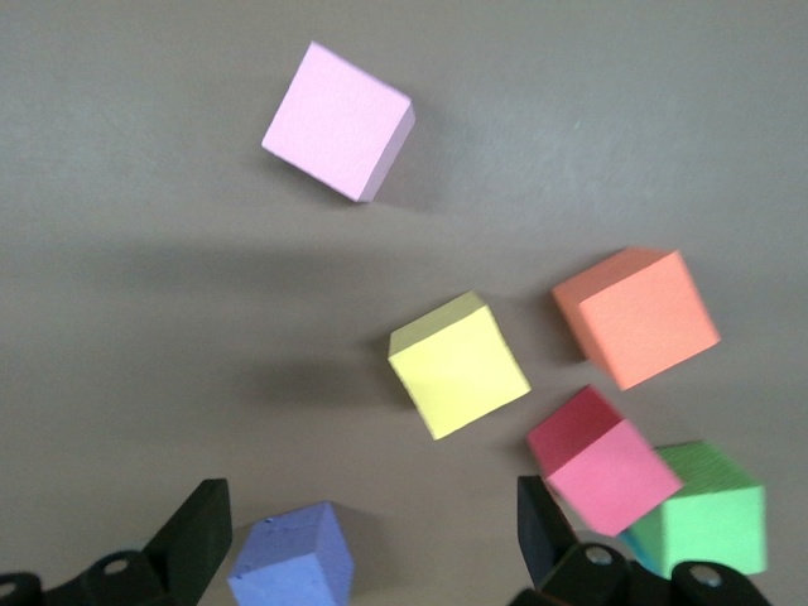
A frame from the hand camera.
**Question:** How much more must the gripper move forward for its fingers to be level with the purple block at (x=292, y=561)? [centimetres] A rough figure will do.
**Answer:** 14 cm.

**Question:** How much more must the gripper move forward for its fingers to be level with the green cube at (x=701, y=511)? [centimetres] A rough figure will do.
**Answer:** 13 cm.

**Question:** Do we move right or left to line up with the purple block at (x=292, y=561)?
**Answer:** That's left.

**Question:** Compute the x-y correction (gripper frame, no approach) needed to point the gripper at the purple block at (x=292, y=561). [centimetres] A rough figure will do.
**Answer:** It's 6 cm left and 12 cm down.

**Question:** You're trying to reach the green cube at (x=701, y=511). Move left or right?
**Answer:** Right!

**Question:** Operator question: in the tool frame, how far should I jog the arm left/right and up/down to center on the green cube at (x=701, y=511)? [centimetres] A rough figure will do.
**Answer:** It's 19 cm right and 8 cm down.

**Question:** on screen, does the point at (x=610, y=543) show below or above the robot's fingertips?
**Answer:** The point at (x=610, y=543) appears below the robot's fingertips in the picture.

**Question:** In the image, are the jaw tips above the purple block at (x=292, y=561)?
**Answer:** Yes.

